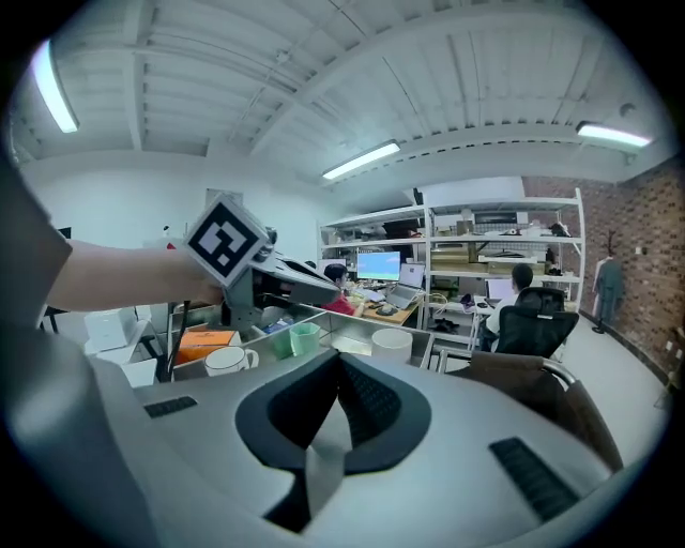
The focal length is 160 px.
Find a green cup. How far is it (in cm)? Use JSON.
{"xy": [304, 338], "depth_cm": 34.4}
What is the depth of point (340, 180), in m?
3.065
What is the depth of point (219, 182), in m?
1.581
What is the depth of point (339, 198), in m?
3.397
